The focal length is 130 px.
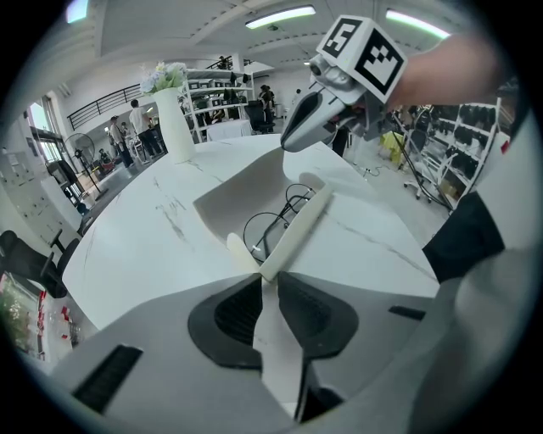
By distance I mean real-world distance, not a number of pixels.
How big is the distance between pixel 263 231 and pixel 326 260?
0.258 ft

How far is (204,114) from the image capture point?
2456 millimetres

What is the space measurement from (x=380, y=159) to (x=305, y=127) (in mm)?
3602

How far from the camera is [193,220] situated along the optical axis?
17.5 centimetres

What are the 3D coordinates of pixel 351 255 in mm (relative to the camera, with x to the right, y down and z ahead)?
(92, 47, 124)

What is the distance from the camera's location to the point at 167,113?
0.846 feet

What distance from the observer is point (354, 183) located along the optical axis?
0.223m

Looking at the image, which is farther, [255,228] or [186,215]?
[186,215]

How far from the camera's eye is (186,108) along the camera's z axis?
6.339 ft

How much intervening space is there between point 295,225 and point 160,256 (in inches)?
7.02

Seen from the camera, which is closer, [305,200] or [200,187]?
[305,200]

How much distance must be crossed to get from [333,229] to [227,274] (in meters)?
0.134

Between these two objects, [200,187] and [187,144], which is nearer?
[200,187]

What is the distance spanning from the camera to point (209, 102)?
216.3 centimetres

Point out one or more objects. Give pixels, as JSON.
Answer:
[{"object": "glasses", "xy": [273, 221]}]

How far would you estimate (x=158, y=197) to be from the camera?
0.228 m

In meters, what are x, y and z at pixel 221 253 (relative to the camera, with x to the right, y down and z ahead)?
(-0.054, 0.046, 0.137)

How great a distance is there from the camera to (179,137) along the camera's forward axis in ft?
1.048
